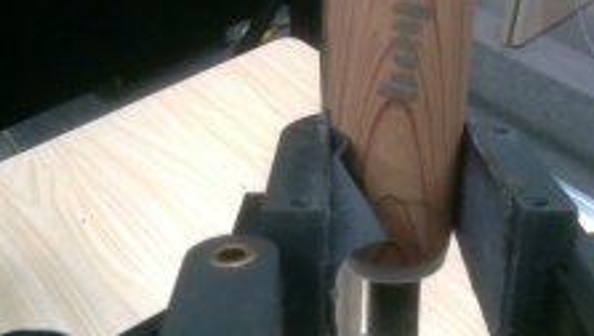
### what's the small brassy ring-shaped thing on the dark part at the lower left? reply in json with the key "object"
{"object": "metal-rimmed hole"}

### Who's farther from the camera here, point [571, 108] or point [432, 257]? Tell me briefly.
Looking at point [571, 108] and point [432, 257], the one further back is point [571, 108].

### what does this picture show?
a dark gripper is holding a round piece of wood upright, with a light wood-grain table behind it.

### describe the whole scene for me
a wrist or hand-held camera looks out past two dark grey jaws gripping a reddish-brown wooden cylinder with some dark markings on it. a piece of the grey lining on the left jaw is peeling away, and a dark rod can be seen below the wood. behind them is a pale wood-grain tabletop with a rounded corner, with a black area at the upper left and a grey surface at the upper right.

